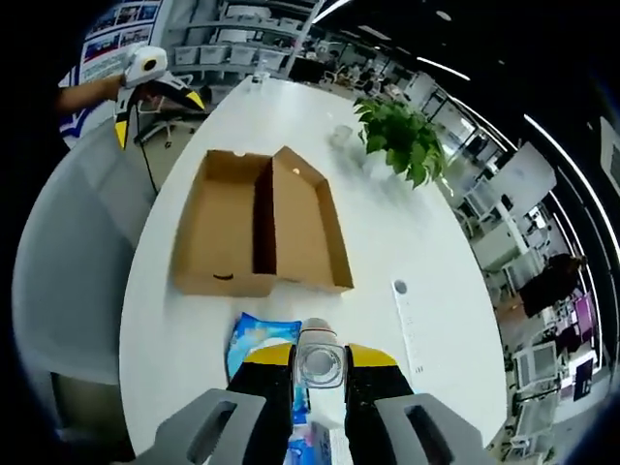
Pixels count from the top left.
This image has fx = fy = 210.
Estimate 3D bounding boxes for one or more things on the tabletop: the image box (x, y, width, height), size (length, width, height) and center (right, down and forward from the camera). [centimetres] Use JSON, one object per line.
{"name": "brown cardboard box", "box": [172, 147, 182, 149], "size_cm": [32.0, 30.7, 9.0], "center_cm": [-8.4, -3.2, 39.1]}

